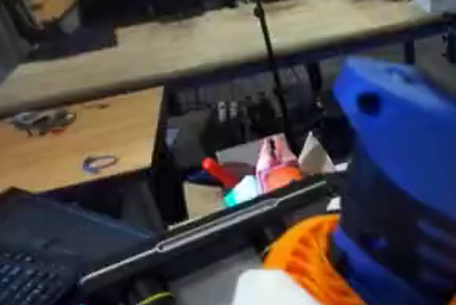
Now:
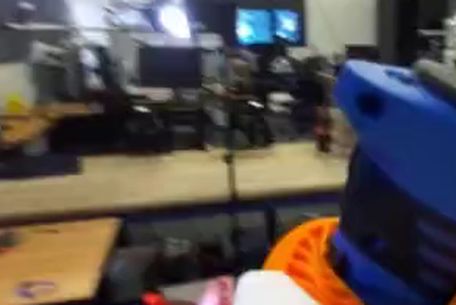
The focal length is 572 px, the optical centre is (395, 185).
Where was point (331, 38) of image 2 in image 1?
out of view
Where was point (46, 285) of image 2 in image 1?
[106, 159]
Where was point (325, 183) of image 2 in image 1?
[363, 29]
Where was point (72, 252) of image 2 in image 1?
[126, 125]
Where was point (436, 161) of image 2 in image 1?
moved
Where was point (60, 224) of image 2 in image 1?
[107, 98]
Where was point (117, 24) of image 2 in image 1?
out of view
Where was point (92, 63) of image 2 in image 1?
out of view
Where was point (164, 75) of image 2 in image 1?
out of view
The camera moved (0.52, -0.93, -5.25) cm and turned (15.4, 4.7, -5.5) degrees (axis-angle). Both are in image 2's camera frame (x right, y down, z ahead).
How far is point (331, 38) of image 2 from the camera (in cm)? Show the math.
Same point in image 1: out of view, so can't triangulate
Depth by eye ≈ 602.3 cm
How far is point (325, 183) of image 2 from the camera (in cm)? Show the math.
Same point in image 1: (363, 29)
Lens distortion: small
With the camera's turn undone = (363, 29) rotated by (-15.4, -4.7, 5.5) degrees = (325, 181)
Disparity in y = 181 - 183 = -2 px, too small to triangulate
Depth by eye ≈ 213.9 cm
